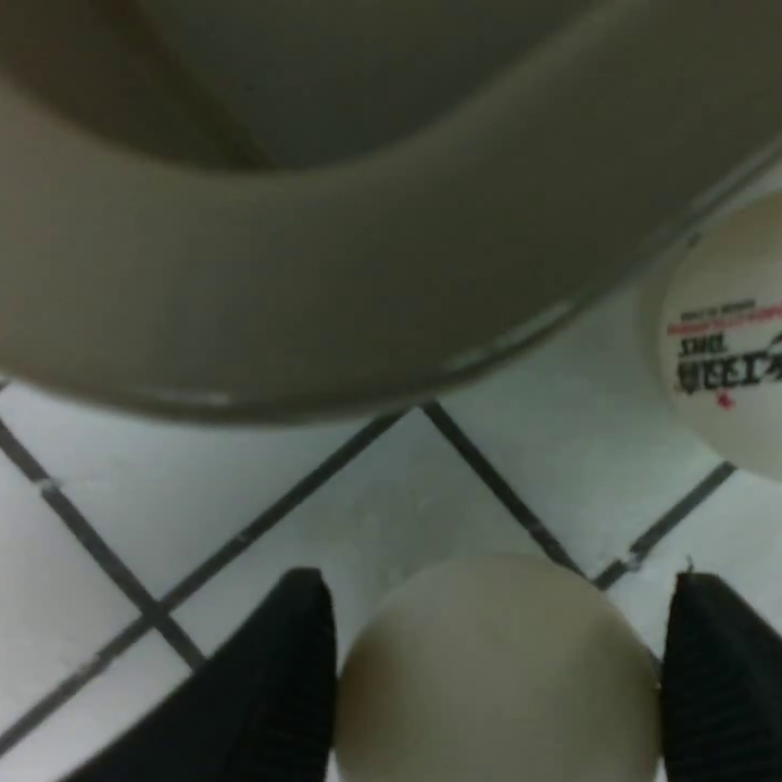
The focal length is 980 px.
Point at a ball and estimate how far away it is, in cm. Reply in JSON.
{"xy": [497, 675], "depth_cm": 10.7}
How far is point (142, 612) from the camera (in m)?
0.137
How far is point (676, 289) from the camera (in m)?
0.141
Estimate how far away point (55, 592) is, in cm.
13.6
